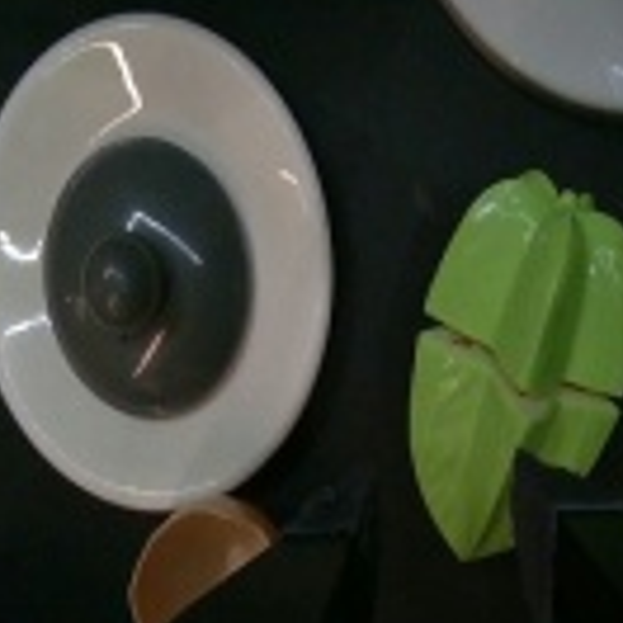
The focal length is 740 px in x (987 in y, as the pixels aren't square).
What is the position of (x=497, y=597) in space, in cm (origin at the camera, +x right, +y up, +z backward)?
(5.4, -6.2, -20.6)

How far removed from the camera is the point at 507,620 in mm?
205

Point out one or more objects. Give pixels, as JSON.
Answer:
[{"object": "small white plate", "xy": [153, 233]}, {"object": "starfruit", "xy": [516, 365]}]

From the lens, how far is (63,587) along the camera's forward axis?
232 mm

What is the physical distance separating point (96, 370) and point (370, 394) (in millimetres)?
76

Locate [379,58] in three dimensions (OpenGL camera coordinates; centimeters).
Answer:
(2.0, 5.3, -21.5)

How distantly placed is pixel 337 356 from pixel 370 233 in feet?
0.092

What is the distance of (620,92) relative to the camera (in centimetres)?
19.8

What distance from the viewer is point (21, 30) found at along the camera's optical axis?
237mm

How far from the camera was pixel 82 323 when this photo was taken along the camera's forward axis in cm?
21.3

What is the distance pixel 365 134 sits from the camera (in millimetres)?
216

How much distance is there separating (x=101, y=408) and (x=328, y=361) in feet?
0.213

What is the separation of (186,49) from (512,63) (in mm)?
89

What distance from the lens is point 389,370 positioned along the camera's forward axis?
0.214 m

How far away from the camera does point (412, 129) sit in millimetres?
213
